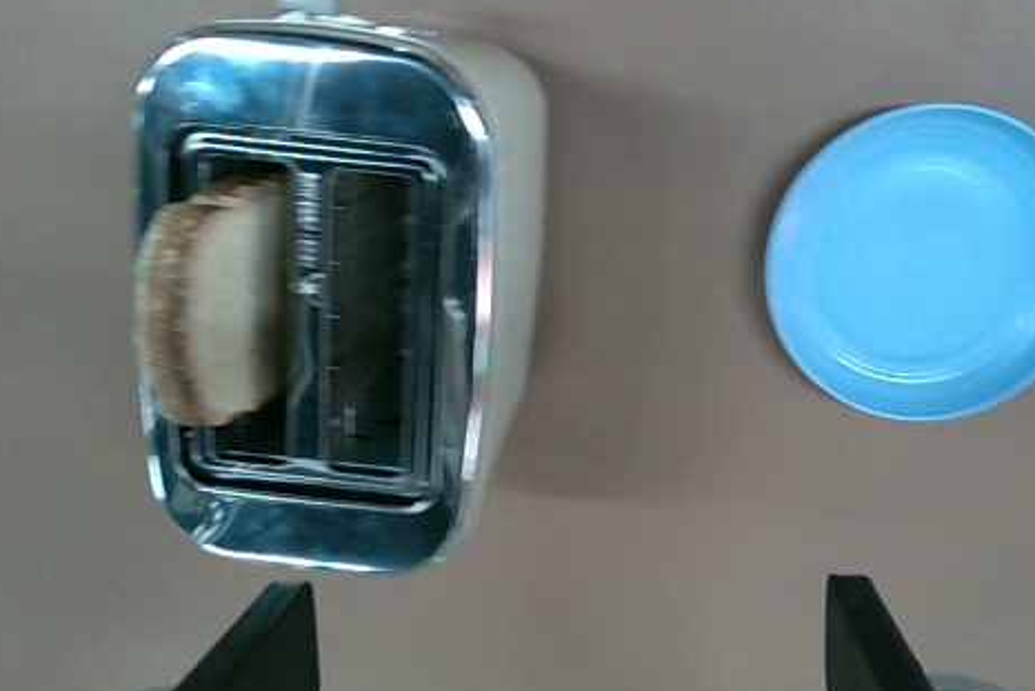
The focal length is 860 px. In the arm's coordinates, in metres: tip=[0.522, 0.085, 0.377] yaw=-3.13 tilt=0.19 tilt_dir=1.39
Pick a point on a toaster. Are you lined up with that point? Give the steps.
Toaster: pixel (398, 132)
Going straight down, the gripper lands at: (636, 201)
Error right in the image: about -0.089 m
Error up in the image: about 0.066 m
Image right, in the arm's axes = (cos(yaw), sin(yaw)) = (cos(-3.13), sin(-3.13)) = (-1.000, -0.012)
Image up, in the arm's axes = (-sin(yaw), cos(yaw)) = (0.012, -1.000)
Move = error right * image right + error up * image up = -0.089 * (-1.000, -0.012) + 0.066 * (0.012, -1.000) = (0.090, -0.065) m
Target = tip + move = (0.522, 0.085) + (0.090, -0.065) = (0.612, 0.020) m
Distance to move = sqrt(0.090^2 + (-0.065)^2) = 0.111 m
Lined up (within 0.02 m)? 0.111 >= 0.02, so no
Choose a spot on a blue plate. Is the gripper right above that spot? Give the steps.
Blue plate: pixel (931, 247)
Going straight down, the gripper lands at: (636, 201)
Error right in the image: about 0.183 m
Error up in the image: about -0.029 m
Image right, in the arm's axes = (cos(yaw), sin(yaw)) = (cos(-3.13), sin(-3.13)) = (-1.000, -0.012)
Image up, in the arm's axes = (-sin(yaw), cos(yaw)) = (0.012, -1.000)
Move = error right * image right + error up * image up = 0.183 * (-1.000, -0.012) + (-0.029) * (0.012, -1.000) = (-0.183, 0.027) m
Target = tip + move = (0.522, 0.085) + (-0.183, 0.027) = (0.339, 0.112) m
Distance to move = sqrt((-0.183)^2 + 0.027^2) = 0.185 m
Lined up (within 0.02 m)? 0.185 >= 0.02, so no
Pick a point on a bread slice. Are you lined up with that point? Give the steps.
Bread slice: pixel (212, 294)
Going straight down, the gripper lands at: (636, 201)
Error right in the image: about -0.160 m
Error up in the image: about 0.008 m, after correcting for the viewing angle (in raw pixels, the point is below the landing spot)
Image right, in the arm's axes = (cos(yaw), sin(yaw)) = (cos(-3.13), sin(-3.13)) = (-1.000, -0.012)
Image up, in the arm's axes = (-sin(yaw), cos(yaw)) = (0.012, -1.000)
Move = error right * image right + error up * image up = -0.160 * (-1.000, -0.012) + 0.008 * (0.012, -1.000) = (0.160, -0.006) m
Target = tip + move = (0.522, 0.085) + (0.160, -0.006) = (0.682, 0.079) m
Distance to move = sqrt(0.160^2 + (-0.006)^2) = 0.160 m
Lined up (within 0.02 m)? 0.160 >= 0.02, so no
